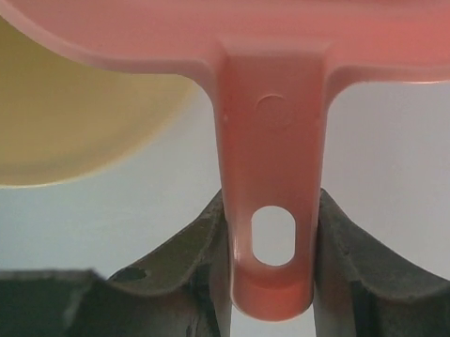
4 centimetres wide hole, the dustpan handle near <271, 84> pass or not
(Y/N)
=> Y
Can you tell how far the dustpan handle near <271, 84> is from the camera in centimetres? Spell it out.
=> nine centimetres
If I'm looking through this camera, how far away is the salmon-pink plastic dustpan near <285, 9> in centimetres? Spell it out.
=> eleven centimetres
